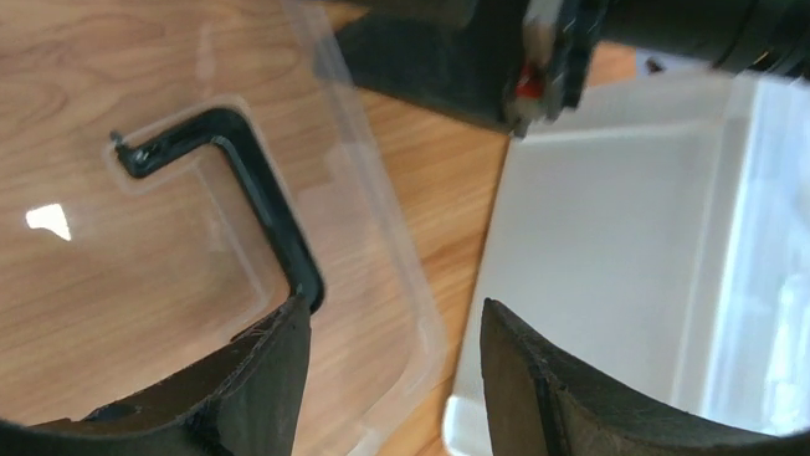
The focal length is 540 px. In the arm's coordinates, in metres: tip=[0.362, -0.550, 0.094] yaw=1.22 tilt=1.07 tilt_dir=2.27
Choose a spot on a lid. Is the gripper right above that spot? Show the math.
Lid: at (63, 276)
Spot straight below the gripper: (258, 291)
Gap right in the picture ≈ -0.065 m
Gap up in the picture ≈ 0.008 m
Picture right, in the arm's axes = (cos(yaw), sin(yaw)) = (cos(1.22), sin(1.22)) = (0.344, 0.939)
Picture up, in the arm's axes = (-sin(yaw), cos(yaw)) = (-0.939, 0.344)
Move = gap right × picture right + gap up × picture up = -0.065 × (0.344, 0.939) + 0.008 × (-0.939, 0.344) = (-0.030, -0.058) m
Target = tip + move = (0.362, -0.550) + (-0.030, -0.058) = (0.332, -0.608) m
Distance to move = √((-0.030)² + (-0.058)²) = 0.065 m
Lined up (within 0.02 m)? 0.065 ≥ 0.02, so no
